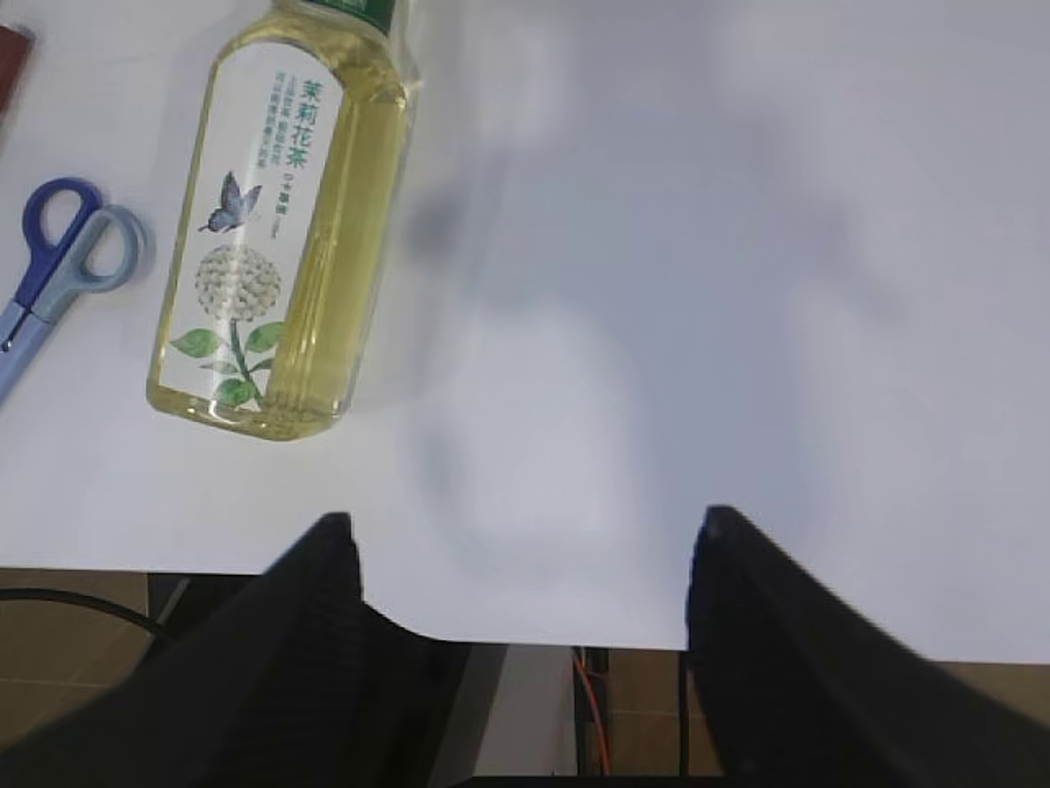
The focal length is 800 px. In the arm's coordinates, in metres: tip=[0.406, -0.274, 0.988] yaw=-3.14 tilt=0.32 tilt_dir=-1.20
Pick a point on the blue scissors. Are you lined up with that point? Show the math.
Blue scissors: at (56, 278)
Spot straight below the gripper: (569, 364)
Gap right in the image ~ -0.207 m
Gap up in the image ~ 0.032 m
Image right, in the arm's axes = (cos(yaw), sin(yaw)) = (cos(-3.14), sin(-3.14)) = (-1.000, -0.002)
Image up, in the arm's axes = (-sin(yaw), cos(yaw)) = (0.002, -1.000)
Move = gap right * image right + gap up * image up = -0.207 * (-1.000, -0.002) + 0.032 * (0.002, -1.000) = (0.207, -0.032) m
Goal = tip + move = (0.406, -0.274) + (0.207, -0.032) = (0.613, -0.306) m
Distance to move = sqrt(0.207**2 + (-0.032)**2) = 0.209 m
Lined up (within 0.02 m)? 0.209 >= 0.02, so no
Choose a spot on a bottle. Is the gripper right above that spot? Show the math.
Bottle: at (304, 122)
Spot straight below the gripper: (569, 364)
Gap right in the image ~ -0.085 m
Gap up in the image ~ 0.084 m
Image right, in the arm's axes = (cos(yaw), sin(yaw)) = (cos(-3.14), sin(-3.14)) = (-1.000, -0.002)
Image up, in the arm's axes = (-sin(yaw), cos(yaw)) = (0.002, -1.000)
Move = gap right * image right + gap up * image up = -0.085 * (-1.000, -0.002) + 0.084 * (0.002, -1.000) = (0.085, -0.084) m
Goal = tip + move = (0.406, -0.274) + (0.085, -0.084) = (0.491, -0.358) m
Distance to move = sqrt(0.085**2 + (-0.084)**2) = 0.120 m
Lined up (within 0.02 m)? 0.120 >= 0.02, so no
